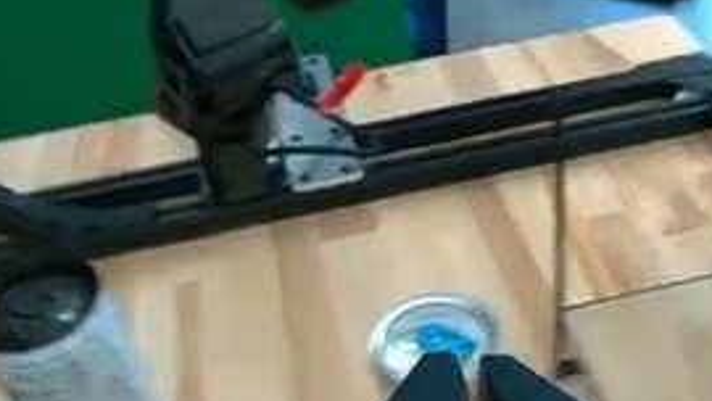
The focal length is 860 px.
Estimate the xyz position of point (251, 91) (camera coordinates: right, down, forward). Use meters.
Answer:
(-0.066, -0.070, 0.564)

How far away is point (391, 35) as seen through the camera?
5.411ft

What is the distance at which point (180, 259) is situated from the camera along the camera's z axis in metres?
0.611

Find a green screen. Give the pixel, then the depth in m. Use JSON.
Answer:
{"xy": [93, 35], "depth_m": 1.558}

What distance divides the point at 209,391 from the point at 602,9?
7.883 feet

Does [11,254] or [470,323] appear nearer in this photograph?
[470,323]

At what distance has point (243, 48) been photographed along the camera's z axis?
54.7 cm

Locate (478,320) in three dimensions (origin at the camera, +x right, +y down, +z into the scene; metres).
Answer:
(0.050, 0.048, 0.342)

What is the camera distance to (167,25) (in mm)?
541

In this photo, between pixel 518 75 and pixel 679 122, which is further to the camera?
pixel 518 75

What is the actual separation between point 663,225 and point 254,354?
284 mm

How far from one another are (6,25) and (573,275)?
51.01 inches

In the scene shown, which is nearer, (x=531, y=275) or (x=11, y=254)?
(x=531, y=275)

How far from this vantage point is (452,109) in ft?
2.237

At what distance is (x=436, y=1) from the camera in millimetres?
2036

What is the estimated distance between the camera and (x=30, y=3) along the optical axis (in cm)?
152.3

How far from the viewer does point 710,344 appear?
42.5 centimetres

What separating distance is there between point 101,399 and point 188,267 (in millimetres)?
243
